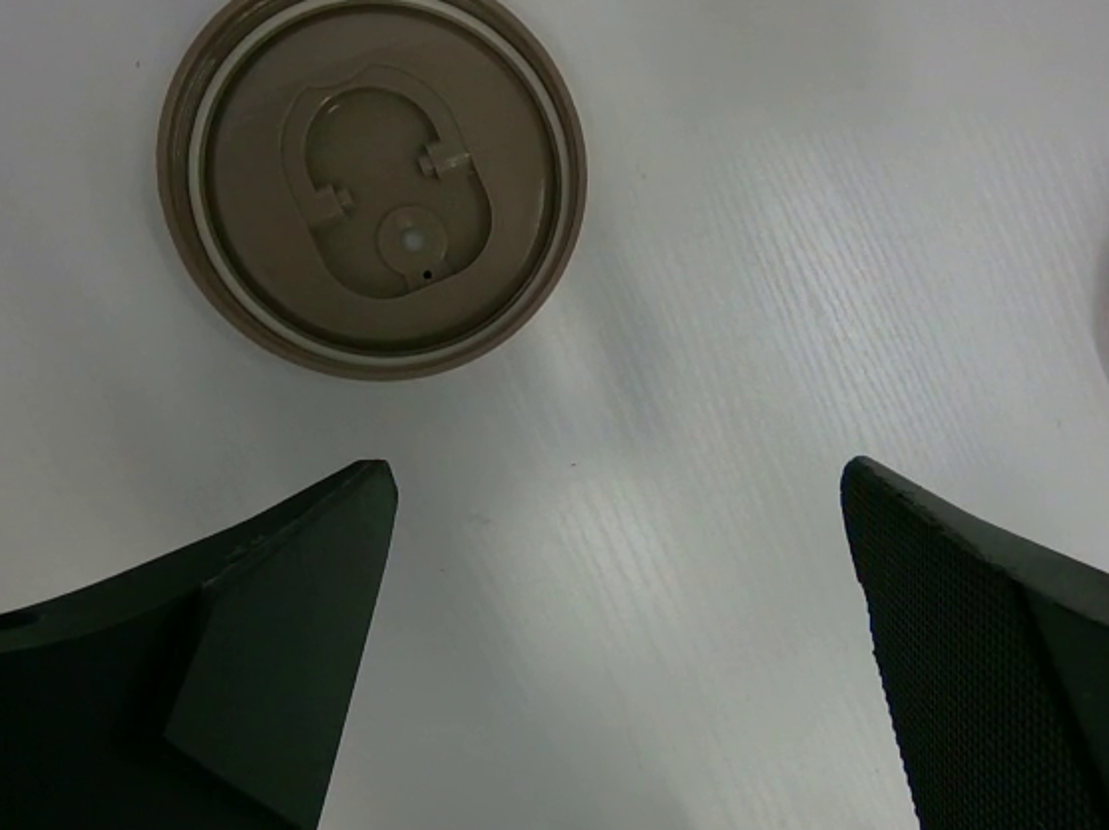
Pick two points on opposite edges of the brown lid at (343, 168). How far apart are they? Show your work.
Actual span ≈ 11.8 cm
Opposite edges: (160, 168), (584, 168)
Span in the image = 584 − 160 = 424 px
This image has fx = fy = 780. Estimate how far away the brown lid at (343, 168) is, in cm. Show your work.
Depth = focal length × actual span ÷ span in the image = 780 × 11.8 ÷ 424 = 21.7 cm
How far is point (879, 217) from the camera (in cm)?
25.8
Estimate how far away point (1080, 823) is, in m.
0.074
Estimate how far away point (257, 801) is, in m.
0.096
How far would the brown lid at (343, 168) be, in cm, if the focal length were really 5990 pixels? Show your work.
Depth = focal length × actual span ÷ span in the image = 5990 × 11.8 ÷ 424 = 166.7 cm
